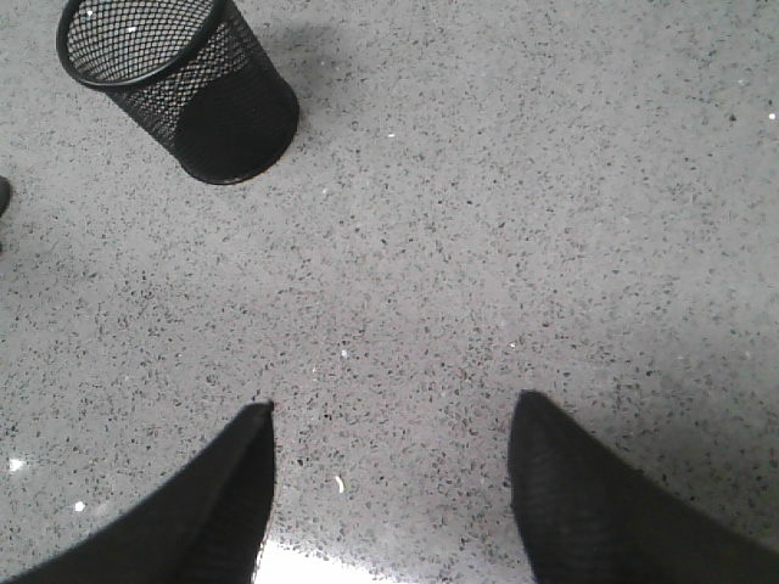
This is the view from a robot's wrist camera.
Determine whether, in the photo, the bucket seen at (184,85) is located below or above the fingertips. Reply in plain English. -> In the photo, the bucket seen at (184,85) is above the fingertips.
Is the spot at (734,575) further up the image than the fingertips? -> No.
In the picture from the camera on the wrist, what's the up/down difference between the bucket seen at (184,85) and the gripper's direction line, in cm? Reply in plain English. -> Should be 5.7 centimeters up.
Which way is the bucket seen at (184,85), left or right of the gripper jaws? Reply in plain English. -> My answer: left.
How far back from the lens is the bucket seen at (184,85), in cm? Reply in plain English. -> Roughly 28.5 centimeters.
